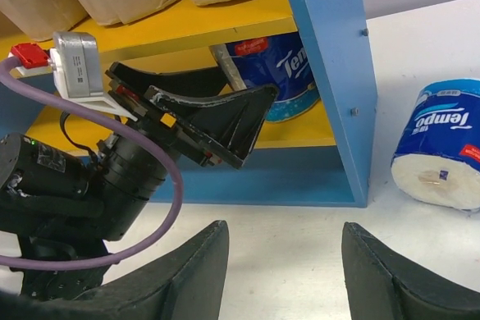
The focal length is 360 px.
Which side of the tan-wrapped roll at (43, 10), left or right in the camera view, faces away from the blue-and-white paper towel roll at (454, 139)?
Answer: Left.
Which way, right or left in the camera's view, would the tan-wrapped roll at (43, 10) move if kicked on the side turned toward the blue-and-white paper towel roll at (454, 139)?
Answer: Left.
